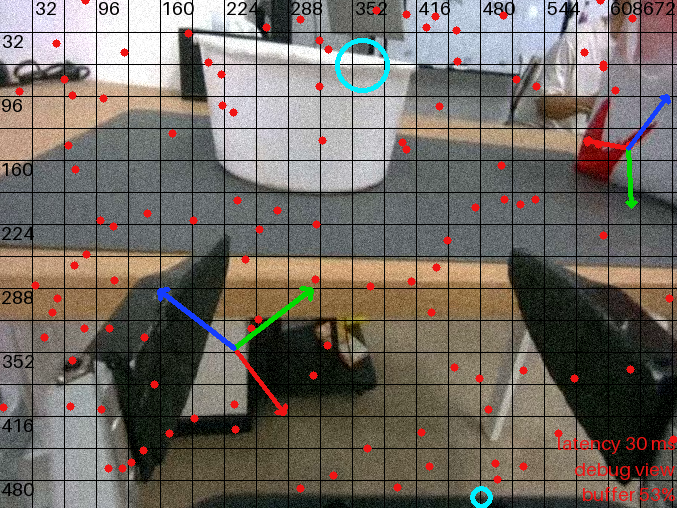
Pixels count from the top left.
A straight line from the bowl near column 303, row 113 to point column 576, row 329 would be 259 millimeters long.
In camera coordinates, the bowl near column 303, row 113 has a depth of 312 millimeters.
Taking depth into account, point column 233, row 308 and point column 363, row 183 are 181 millimeters apart.
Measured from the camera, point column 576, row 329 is 94 millimeters away.
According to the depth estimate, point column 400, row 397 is 1307 millimeters from the camera.
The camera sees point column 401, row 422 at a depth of 1224 millimeters.
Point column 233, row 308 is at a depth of 248 millimeters.
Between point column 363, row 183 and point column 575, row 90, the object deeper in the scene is point column 575, row 90.
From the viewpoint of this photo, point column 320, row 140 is 327 millimeters away.
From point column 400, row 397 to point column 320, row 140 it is 1112 millimeters.
